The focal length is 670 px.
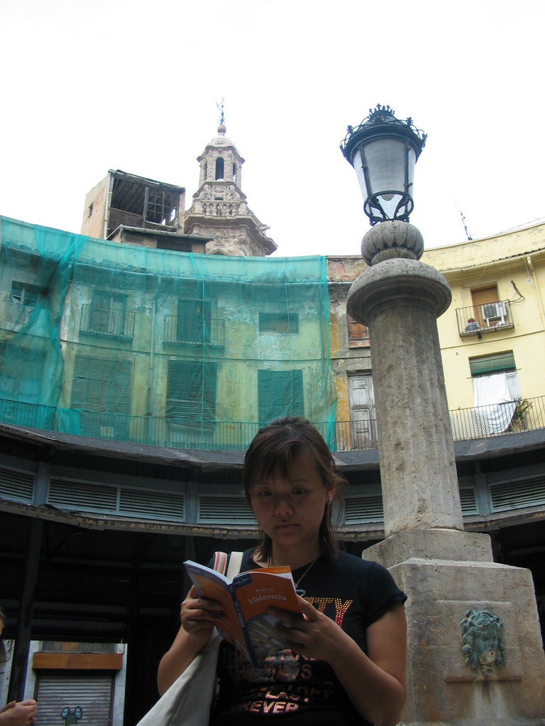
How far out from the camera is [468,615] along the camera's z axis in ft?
12.4

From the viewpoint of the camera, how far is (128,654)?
1477cm

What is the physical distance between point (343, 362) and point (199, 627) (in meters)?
21.5

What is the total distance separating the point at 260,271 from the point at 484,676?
1930cm

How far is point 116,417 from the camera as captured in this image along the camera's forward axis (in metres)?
18.4

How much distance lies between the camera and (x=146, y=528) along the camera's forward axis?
11.8 m

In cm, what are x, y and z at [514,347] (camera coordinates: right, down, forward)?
(830, -55, 2294)

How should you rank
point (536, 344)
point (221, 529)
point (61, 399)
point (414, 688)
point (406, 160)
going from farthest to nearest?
point (536, 344), point (61, 399), point (221, 529), point (406, 160), point (414, 688)

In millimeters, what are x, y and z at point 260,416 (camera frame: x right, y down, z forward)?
(-362, 1658, 20656)

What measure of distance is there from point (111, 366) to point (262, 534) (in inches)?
703

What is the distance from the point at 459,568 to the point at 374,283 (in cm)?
210

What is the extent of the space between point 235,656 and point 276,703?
0.66ft

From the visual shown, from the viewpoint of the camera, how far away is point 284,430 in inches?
86.1

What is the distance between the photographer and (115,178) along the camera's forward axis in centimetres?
3000

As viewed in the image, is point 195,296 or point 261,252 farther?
point 261,252

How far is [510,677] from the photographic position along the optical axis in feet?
12.2

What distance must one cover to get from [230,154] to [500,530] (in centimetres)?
2959

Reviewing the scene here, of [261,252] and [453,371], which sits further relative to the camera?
[261,252]

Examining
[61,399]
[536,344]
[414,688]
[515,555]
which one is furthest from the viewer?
[536,344]

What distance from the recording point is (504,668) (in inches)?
147

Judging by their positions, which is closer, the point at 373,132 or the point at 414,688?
the point at 414,688

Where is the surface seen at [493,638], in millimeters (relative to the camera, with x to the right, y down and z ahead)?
(1243, 1550, 3752)

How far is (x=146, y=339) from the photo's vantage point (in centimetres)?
2052
